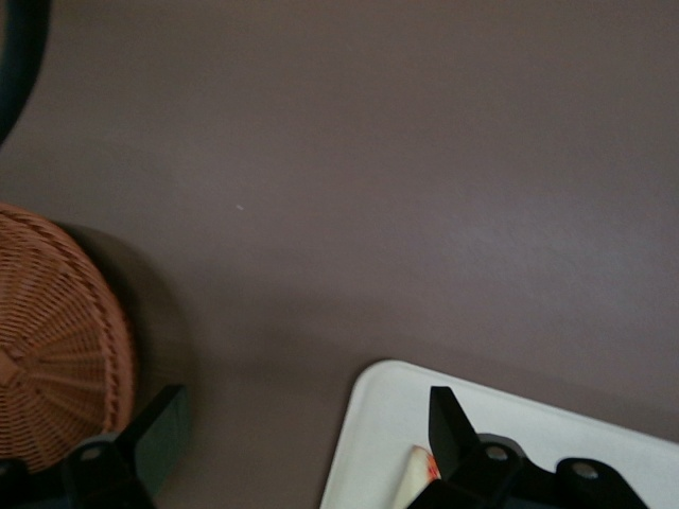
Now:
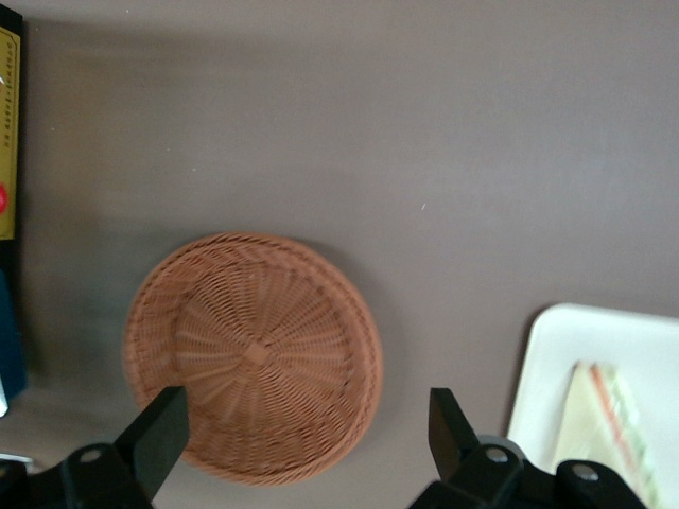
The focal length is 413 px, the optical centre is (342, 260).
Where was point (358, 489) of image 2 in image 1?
out of view
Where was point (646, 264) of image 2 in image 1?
[510, 320]
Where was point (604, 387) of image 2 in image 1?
hidden
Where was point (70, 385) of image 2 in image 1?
out of view
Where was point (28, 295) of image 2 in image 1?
out of view
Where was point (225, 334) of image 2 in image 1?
out of view
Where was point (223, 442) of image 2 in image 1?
out of view
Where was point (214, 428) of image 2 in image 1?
out of view
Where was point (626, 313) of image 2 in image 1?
[480, 384]
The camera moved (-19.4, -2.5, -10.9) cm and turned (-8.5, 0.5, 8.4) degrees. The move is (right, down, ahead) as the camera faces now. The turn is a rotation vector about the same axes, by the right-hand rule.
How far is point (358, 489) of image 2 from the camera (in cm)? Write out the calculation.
Same point in image 1: out of view, so can't triangulate
Depth by eye ~ 51.9 cm
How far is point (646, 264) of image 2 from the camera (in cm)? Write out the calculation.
Same point in image 1: (510, 320)
Lens distortion: small
With the camera's turn undone = (510, 320) rotated by (8.5, -0.5, -8.4) degrees = (507, 234)
Parallax in x = 507 - 646 = -139 px
Pixels from centre = 507 - 342 = 165 px
Depth = (focal length * move right - pixels from centre * move ahead) / parallax = (413 * (-19.4) - 165 * (-10.9)) / (-139) = (-8012.2 - (-1798.5)) / (-139) = -6213.7 / (-139) = 44.7 cm
